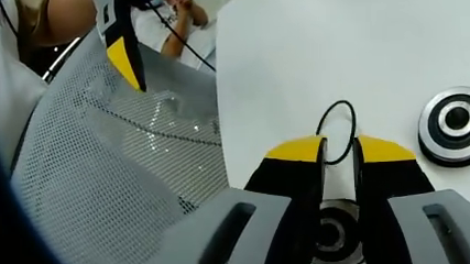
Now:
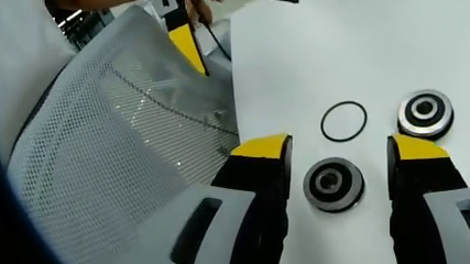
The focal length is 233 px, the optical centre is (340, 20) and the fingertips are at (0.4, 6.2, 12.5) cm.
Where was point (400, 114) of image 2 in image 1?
[419, 131]
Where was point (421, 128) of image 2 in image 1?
[454, 149]
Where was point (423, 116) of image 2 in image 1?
[457, 131]
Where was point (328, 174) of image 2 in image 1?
[328, 224]
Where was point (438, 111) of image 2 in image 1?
out of view
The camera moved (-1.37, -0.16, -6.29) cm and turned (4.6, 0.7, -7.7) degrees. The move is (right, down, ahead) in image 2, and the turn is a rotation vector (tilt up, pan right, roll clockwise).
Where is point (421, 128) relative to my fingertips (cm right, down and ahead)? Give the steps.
Same point in image 1: (454, 149)
Lens distortion: too large to triangulate
Estimated depth ≈ 14.6 cm
Right of the camera ≈ 5.7 cm
Down from the camera ≈ 7.7 cm
From the fingertips = (right, down, depth) - fingertips = (5.7, 7.7, 14.6) - (0.4, 6.2, 12.5) = (5.3, 1.5, 2.1) cm
Between the fingers? no
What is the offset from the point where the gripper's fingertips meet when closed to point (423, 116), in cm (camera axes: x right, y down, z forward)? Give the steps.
Same point in image 1: (457, 131)
Lens distortion: too large to triangulate
Estimated depth ≈ 15.2 cm
Right of the camera ≈ 6.0 cm
Down from the camera ≈ 7.0 cm
From the fingertips = (right, down, depth) - fingertips = (6.0, 7.0, 15.2) - (0.4, 6.2, 12.5) = (5.6, 0.8, 2.7) cm
Between the fingers? no
